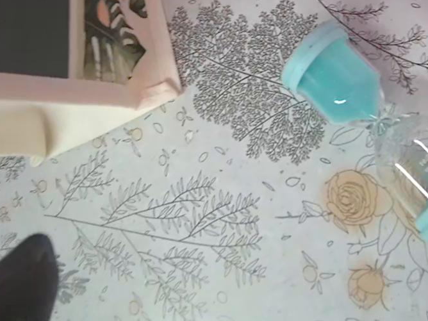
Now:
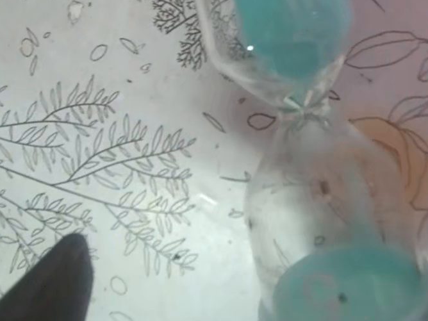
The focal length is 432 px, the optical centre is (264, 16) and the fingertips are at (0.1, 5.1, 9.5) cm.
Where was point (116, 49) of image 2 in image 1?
[213, 153]
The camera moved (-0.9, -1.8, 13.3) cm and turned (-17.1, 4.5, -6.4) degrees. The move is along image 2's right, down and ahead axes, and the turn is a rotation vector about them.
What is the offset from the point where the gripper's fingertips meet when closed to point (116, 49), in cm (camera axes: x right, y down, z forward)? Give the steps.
Match in image 1: (213, 153)
Lens distortion: small
Corrected for the turn = (213, 153) rotated by (17.1, -4.5, 6.4) degrees = (174, 13)
Disparity in x = 174 - 116 = 58 px
Pixels from centre = 174 - 264 = -90 px
Depth = (focal length * move right - pixels from centre * move ahead) / disparity = (432 * (-0.9) - (-90) * 13.3) / 58 = (-388.8 - (-1197)) / 58 = 808.2 / 58 = 13.9 cm
Right of the camera = (x - centre x) * depth / focal length = (116 - 264) * 13.9 / 432 = -4.8 cm
Down from the camera = (y - centre y) * depth / focal length = (49 - 16) * 13.9 / 432 = 1.1 cm
From the fingertips = (right, down, depth) - fingertips = (-4.8, 1.1, 13.9) - (0.1, 5.1, 9.5) = (-4.9, -4.0, 4.4) cm
Between the fingers? no
